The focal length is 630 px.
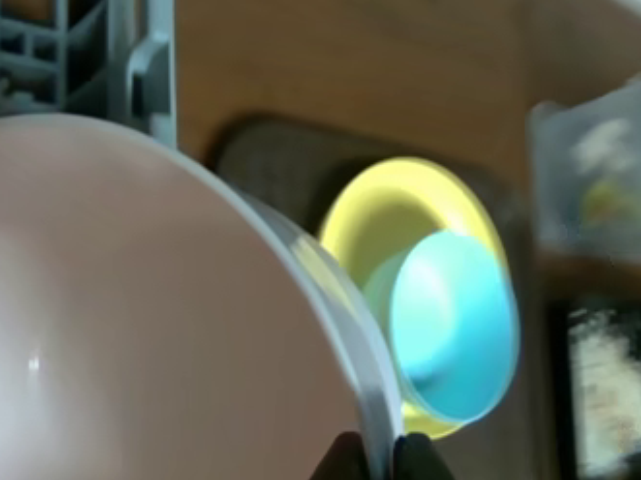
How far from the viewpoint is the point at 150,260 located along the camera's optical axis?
145 millimetres

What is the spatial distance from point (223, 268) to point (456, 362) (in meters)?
0.323

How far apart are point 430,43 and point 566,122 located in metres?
0.156

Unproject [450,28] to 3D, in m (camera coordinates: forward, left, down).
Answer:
(0.523, -0.110, -0.178)

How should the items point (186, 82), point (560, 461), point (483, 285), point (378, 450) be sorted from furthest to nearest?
1. point (560, 461)
2. point (483, 285)
3. point (186, 82)
4. point (378, 450)

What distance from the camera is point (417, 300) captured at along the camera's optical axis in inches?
17.08

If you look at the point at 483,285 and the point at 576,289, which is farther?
the point at 576,289

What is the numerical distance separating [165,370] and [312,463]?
0.043 m

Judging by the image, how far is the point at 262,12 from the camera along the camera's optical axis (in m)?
0.402

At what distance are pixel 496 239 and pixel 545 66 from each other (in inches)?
9.02

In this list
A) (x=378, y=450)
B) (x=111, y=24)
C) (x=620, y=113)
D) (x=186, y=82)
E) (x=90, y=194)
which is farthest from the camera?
(x=620, y=113)

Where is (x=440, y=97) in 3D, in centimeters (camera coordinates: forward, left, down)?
(49.8, -9.7, -11.4)

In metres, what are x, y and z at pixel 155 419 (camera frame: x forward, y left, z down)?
(0.151, 0.038, 0.042)

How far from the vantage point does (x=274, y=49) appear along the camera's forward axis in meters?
0.402

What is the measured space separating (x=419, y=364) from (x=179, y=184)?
32.5 centimetres

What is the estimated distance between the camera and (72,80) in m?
0.300

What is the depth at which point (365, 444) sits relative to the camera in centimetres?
8.5

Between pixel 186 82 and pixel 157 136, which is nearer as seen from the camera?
pixel 157 136

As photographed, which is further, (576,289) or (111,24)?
(576,289)

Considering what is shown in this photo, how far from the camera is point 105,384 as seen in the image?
0.155 m

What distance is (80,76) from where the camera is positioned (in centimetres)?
30.0

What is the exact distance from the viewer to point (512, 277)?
1.665 ft

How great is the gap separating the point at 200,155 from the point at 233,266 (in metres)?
0.232
